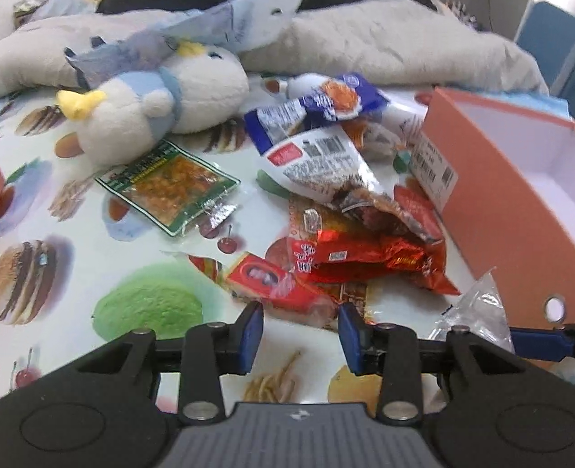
**Question:** Is the red snack packet at (277,287) more distant from the camera than 0.39m?
**Answer:** no

**Question:** Can you tell if the plush duck at (152,105) is more than 0.2m away from the camera?
**Answer:** yes

**Question:** What distance separates the blue packet at (316,110) from the camera? No need to be exact.
**Answer:** ~0.37m

